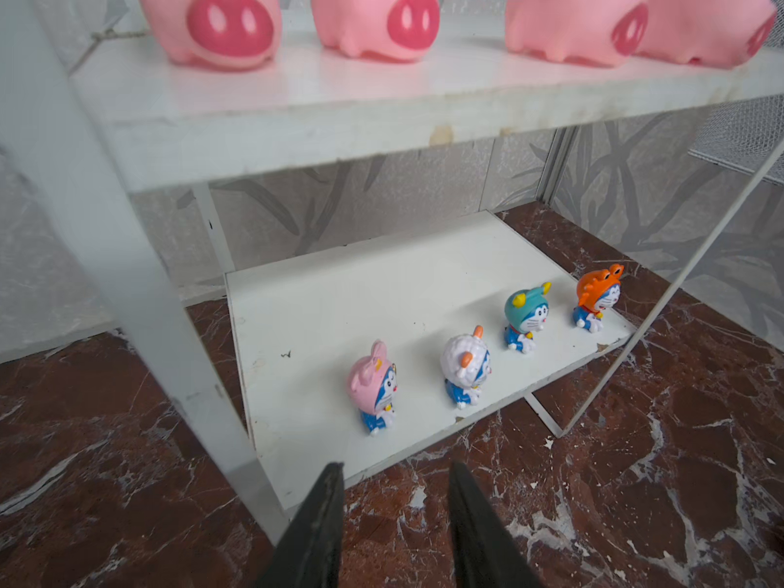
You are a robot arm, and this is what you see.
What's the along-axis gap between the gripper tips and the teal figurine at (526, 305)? 5.1 in
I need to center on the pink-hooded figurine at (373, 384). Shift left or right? left
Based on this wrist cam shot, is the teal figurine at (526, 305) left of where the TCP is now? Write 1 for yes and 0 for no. 0
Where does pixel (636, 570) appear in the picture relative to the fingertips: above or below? below
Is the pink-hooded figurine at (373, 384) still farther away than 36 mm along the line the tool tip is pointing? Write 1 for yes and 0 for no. 1
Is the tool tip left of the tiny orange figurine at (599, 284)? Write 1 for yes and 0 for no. 1
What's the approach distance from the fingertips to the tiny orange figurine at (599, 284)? 6.1 in
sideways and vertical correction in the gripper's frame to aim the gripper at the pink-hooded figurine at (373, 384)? 0.4 in to the left, then 1.2 in down
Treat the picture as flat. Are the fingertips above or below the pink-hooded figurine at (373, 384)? below
